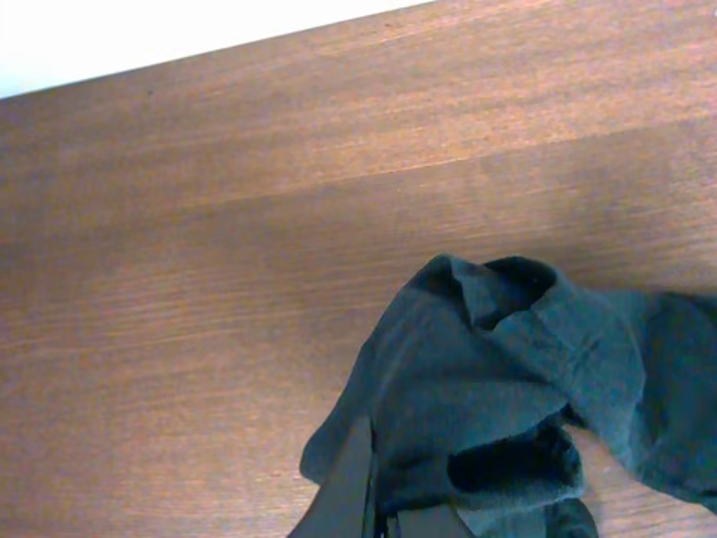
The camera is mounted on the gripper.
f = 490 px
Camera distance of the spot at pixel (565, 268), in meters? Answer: It's about 0.327 meters away.
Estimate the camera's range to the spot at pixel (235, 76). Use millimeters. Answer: It's about 425 millimeters away.
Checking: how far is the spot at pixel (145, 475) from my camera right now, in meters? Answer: Roughly 0.357 meters.
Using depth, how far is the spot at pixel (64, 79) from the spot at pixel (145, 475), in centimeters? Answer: Roughly 35.9 centimeters.
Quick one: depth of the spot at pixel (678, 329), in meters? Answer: That's 0.278 meters.
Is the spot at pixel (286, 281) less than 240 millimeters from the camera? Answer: No.
